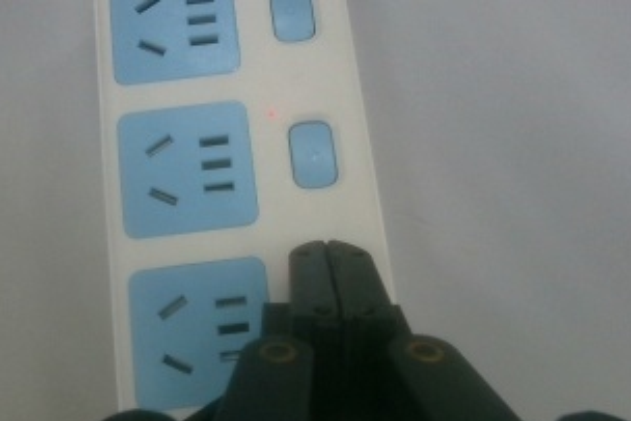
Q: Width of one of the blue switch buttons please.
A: 0.4 inches
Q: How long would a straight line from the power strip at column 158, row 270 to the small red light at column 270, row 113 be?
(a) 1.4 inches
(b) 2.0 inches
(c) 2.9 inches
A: (b) 2.0 inches
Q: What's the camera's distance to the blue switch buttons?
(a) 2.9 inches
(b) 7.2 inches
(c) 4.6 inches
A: (c) 4.6 inches
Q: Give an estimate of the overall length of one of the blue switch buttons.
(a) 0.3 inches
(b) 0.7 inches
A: (b) 0.7 inches
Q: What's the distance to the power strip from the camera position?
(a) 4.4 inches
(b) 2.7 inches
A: (a) 4.4 inches
